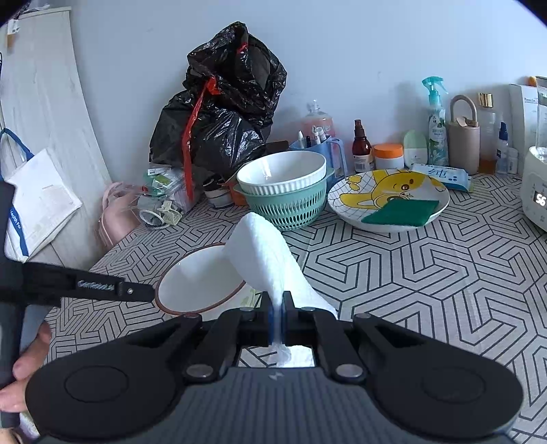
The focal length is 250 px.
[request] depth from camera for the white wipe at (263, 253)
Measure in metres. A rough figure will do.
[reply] 0.15 metres
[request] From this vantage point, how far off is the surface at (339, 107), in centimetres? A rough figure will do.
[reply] 51 centimetres
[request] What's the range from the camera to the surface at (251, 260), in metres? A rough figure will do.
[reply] 0.16 metres
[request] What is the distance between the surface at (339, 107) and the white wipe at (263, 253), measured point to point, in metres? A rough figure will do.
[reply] 0.50 metres
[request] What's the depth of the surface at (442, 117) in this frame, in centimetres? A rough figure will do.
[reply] 41 centimetres
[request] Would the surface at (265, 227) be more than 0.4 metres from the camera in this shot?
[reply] No
